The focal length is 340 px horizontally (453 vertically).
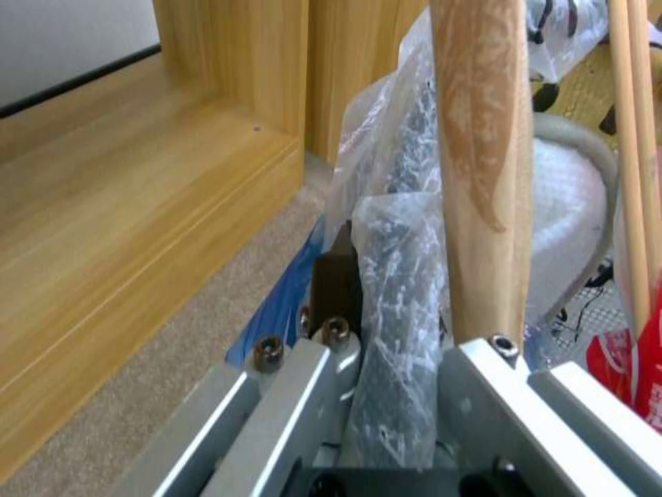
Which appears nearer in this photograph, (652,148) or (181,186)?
(652,148)

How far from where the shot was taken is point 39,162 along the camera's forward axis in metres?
0.51

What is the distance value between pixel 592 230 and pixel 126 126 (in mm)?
653

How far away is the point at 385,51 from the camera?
21.66 inches

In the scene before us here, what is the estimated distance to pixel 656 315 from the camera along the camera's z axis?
14.1 centimetres

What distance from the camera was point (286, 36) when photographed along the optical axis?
53.1 cm

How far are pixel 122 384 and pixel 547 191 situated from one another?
478mm

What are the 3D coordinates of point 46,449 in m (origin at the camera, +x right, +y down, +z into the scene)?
(-0.322, 0.169, 0.380)

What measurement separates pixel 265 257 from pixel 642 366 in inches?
19.13

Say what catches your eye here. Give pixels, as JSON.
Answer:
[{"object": "wooden stick", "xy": [483, 152]}, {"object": "bag", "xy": [396, 290]}]

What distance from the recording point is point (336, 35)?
587 millimetres

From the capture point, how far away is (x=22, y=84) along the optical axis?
0.66m

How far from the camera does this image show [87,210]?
1.519 ft

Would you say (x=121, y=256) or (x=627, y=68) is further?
(x=121, y=256)

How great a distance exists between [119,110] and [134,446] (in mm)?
446

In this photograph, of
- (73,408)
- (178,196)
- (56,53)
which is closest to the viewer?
(73,408)

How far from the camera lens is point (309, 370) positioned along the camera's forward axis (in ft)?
0.27

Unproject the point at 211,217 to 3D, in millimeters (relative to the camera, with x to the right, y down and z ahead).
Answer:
(-170, -37, 487)
